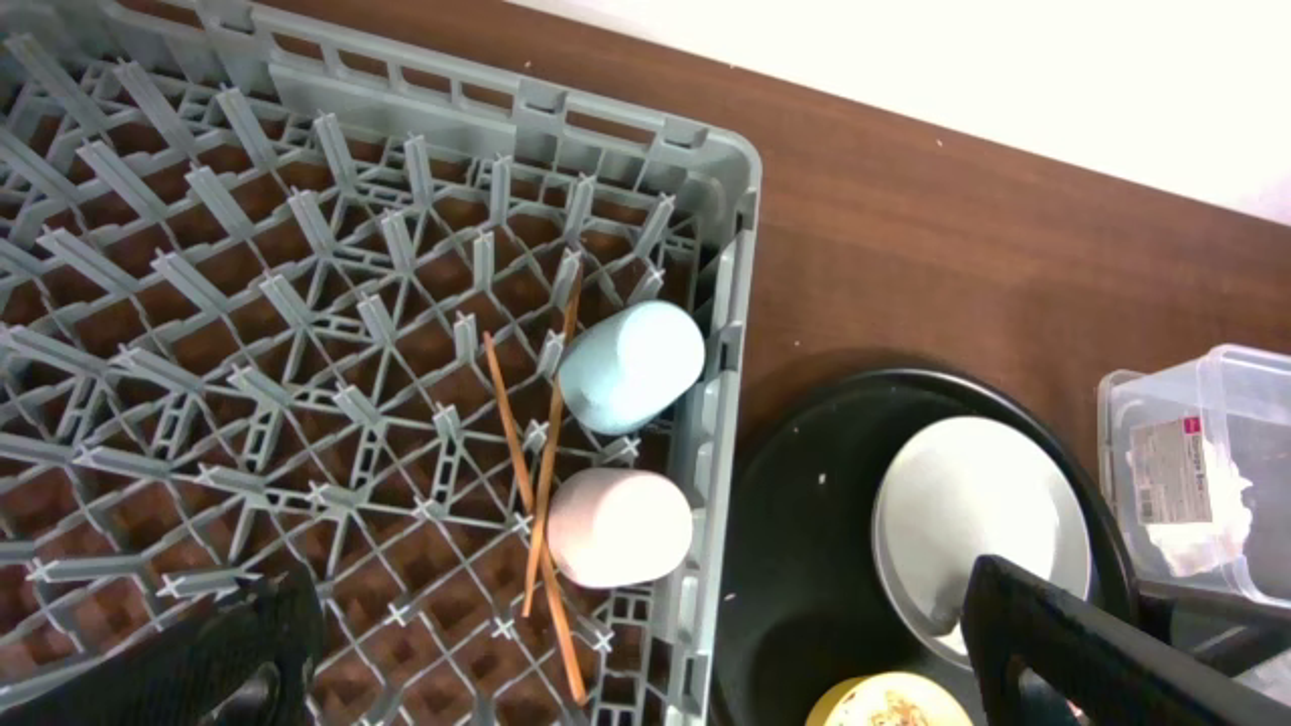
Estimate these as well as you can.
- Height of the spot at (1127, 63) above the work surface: 0.117m
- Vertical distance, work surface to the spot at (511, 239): 0.016m
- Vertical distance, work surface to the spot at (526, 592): 0.025m
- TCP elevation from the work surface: 0.364m
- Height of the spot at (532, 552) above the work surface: 0.035m
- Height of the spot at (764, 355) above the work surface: 0.000m
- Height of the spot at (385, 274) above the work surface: 0.016m
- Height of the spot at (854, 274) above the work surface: 0.000m
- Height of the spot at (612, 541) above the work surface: 0.109m
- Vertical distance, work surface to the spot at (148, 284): 0.016m
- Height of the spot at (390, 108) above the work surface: 0.044m
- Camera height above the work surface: 0.463m
